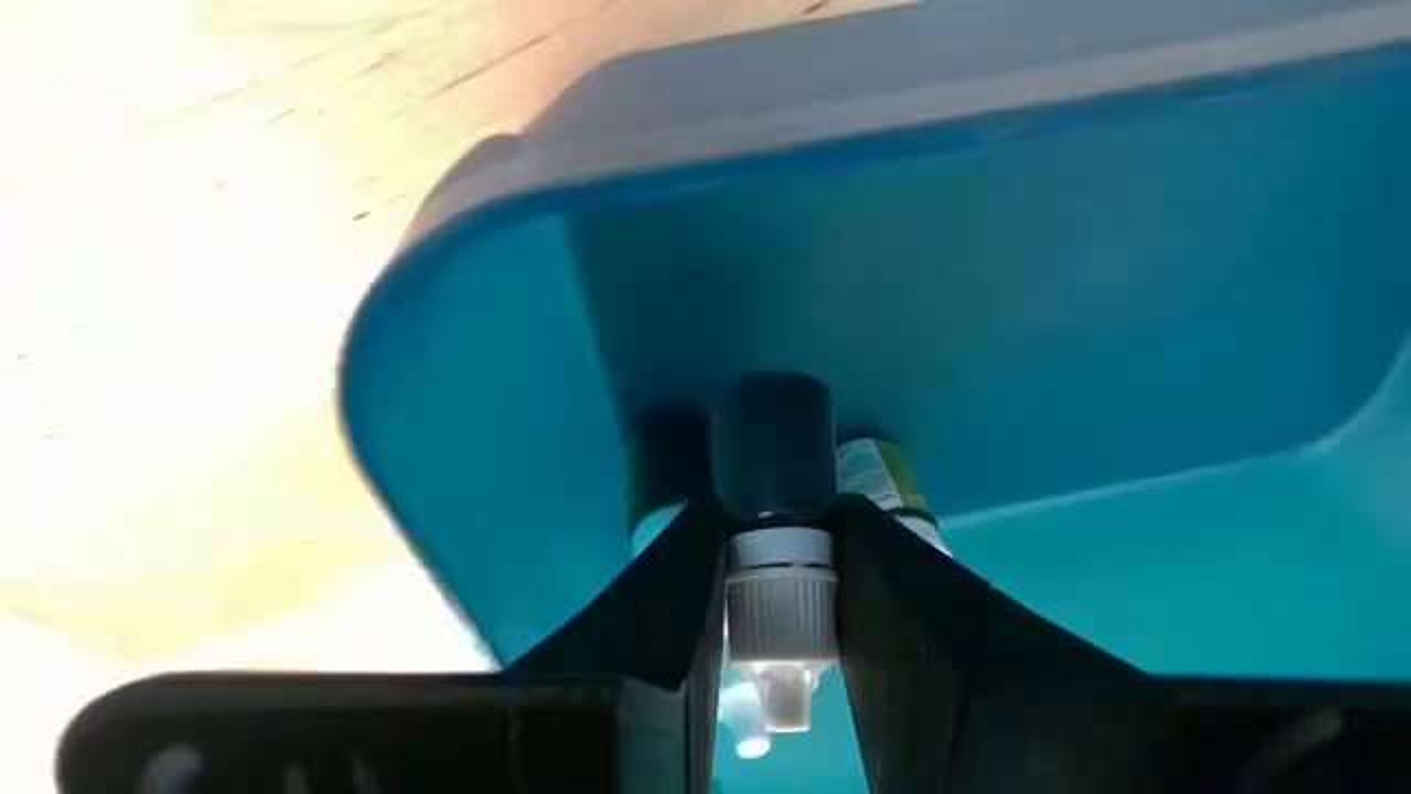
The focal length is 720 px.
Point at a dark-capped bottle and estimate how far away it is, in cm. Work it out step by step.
Position in the image: (772, 444)
Endpoints: (768, 371), (786, 732)
Size in pixels = √((786 - 768)² + (732 - 371)²) = 361 px
True size ≈ 5.1 cm
Distance = focal length · true size / size in pixels = 720 · 5.1 / 361 = 10.2 cm
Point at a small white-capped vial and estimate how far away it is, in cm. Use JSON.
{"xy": [777, 629], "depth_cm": 9.1}
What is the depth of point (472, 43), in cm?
9.7
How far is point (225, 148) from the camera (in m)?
0.101
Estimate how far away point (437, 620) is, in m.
0.171
